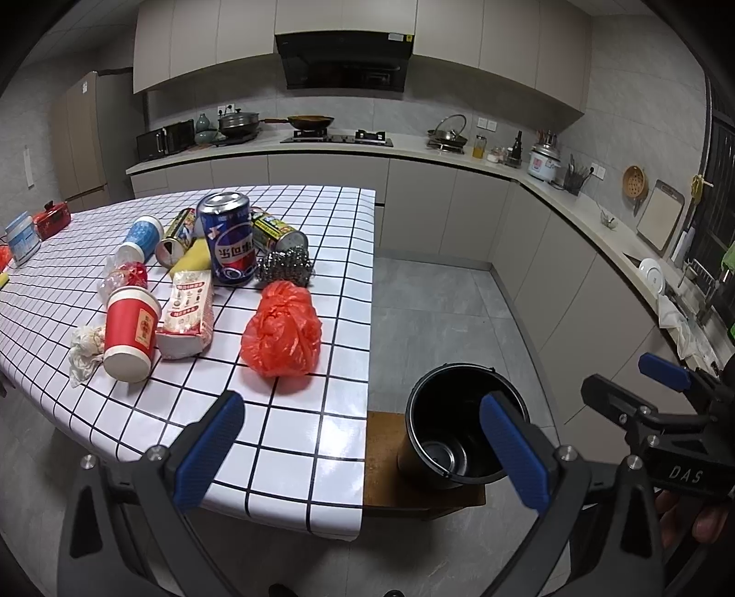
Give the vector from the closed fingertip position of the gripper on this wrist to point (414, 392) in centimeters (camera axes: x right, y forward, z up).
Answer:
(9.5, 33.5, -10.2)

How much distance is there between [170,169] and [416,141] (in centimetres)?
186.2

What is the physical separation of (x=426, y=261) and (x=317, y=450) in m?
1.955

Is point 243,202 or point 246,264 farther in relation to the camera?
point 246,264

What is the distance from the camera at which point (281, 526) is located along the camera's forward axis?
0.164 metres

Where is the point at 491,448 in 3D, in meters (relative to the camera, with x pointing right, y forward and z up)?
(0.298, 0.531, -0.304)

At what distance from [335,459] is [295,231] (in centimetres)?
27.9

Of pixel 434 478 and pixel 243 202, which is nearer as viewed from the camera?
pixel 243 202

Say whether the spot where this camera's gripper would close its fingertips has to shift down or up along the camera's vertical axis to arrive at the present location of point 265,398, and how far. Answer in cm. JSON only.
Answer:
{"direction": "down", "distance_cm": 3.9}

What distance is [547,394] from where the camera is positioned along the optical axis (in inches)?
46.82

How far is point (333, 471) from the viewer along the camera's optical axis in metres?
0.186

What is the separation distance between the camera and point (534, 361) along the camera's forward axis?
4.420ft

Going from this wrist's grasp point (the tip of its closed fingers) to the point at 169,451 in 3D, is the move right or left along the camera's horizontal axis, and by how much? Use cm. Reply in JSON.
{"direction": "left", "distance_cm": 5.8}

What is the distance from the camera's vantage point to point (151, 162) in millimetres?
1528

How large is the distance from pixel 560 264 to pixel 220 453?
1.508 metres

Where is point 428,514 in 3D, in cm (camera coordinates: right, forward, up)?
(23.6, 75.5, -67.9)

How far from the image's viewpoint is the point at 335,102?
1.693 metres

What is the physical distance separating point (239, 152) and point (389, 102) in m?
1.159

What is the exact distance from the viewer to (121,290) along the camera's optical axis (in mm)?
219

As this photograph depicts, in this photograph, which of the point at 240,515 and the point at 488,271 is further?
the point at 488,271

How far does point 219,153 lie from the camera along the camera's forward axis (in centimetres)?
149.4

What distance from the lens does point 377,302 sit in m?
1.673

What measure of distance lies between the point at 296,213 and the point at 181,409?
16.58 inches

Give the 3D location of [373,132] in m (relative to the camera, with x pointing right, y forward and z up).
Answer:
(0.114, 1.851, 1.402)

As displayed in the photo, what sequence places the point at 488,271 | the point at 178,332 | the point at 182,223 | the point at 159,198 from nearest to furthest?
the point at 178,332
the point at 182,223
the point at 159,198
the point at 488,271

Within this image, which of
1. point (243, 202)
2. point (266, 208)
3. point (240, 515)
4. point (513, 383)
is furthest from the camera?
point (513, 383)

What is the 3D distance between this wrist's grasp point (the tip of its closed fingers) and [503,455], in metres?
0.073
